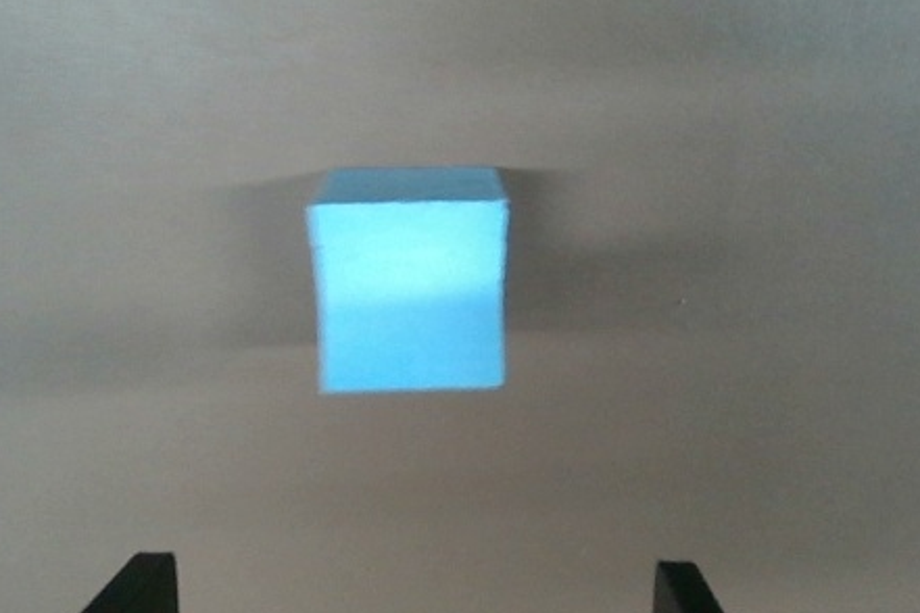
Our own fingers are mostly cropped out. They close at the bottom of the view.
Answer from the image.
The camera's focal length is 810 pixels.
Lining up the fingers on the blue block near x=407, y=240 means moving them 0.7 cm to the left and 7.3 cm up.
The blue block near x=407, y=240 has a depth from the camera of 23.5 cm.
